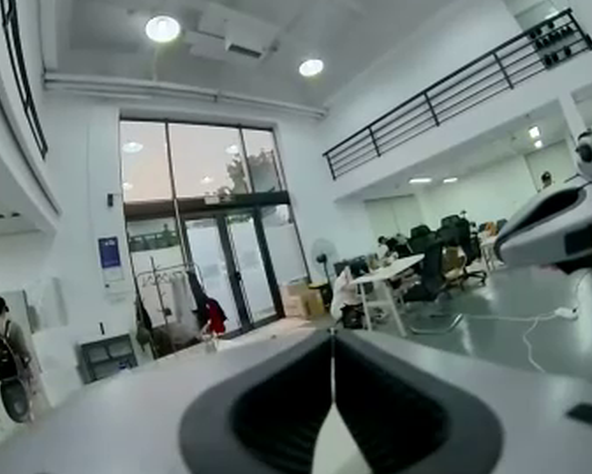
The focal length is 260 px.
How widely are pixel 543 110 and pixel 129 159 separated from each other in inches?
284.71

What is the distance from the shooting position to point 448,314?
2.90m

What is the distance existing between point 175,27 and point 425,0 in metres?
4.71

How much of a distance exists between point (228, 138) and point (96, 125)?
8.948 ft

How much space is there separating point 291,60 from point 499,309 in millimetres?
6220

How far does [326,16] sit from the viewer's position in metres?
4.29

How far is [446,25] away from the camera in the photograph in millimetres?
3690

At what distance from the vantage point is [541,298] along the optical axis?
2.15 m

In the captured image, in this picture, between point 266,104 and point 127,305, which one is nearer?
point 127,305

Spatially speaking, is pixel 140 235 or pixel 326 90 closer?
pixel 140 235

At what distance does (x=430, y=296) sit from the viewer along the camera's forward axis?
8.448ft

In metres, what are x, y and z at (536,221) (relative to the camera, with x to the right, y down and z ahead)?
(0.201, -0.007, 0.171)

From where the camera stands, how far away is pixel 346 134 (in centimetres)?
611.6

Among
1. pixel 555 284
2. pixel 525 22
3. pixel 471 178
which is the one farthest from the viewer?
pixel 471 178

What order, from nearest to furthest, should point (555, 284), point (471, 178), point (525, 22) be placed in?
point (555, 284)
point (525, 22)
point (471, 178)

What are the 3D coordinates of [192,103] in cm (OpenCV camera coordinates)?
(-213.7, -261.8, 482.3)

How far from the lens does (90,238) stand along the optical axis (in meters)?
3.58

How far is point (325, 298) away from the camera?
5.31m

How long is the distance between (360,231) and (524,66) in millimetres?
5323

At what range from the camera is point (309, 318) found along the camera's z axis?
5.04m

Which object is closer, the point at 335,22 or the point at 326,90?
the point at 335,22

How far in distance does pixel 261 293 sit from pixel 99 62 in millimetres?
5419

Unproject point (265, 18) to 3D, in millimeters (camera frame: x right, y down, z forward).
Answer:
(-731, -4203, 4170)
